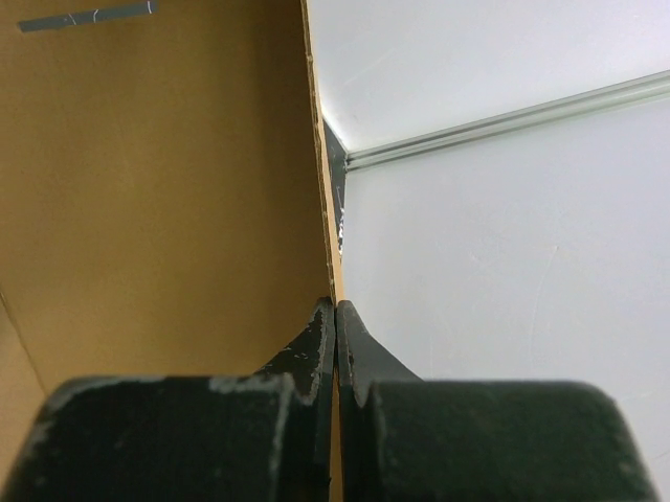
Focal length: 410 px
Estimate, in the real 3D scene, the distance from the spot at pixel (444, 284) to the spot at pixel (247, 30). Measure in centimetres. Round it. Approx. 57 cm.
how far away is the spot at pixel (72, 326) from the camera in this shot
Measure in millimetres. Approx. 205 mm.
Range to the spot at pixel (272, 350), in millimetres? Approx. 204 mm.
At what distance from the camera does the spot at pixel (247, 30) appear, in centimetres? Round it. Approx. 17 cm.
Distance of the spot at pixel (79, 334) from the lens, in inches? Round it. Approx. 8 in.
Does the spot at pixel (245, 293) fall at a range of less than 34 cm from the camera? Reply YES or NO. YES.
